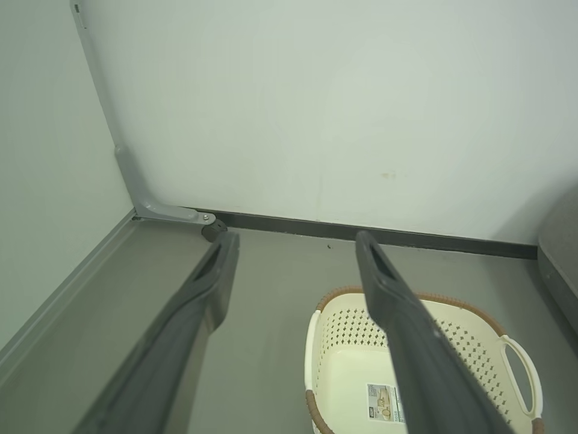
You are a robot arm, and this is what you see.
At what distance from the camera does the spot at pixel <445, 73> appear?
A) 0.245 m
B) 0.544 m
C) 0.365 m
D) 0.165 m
B
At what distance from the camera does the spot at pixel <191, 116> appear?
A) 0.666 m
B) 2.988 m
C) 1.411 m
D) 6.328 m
A
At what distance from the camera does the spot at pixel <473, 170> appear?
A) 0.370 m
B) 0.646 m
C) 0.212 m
B
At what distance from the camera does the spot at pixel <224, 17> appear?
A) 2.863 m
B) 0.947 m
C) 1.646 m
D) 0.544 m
D
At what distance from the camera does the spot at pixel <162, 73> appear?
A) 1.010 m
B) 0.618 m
B
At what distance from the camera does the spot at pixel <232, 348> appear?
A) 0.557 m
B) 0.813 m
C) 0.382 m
A
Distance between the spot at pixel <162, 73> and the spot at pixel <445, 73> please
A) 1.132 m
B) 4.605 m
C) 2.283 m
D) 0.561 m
D
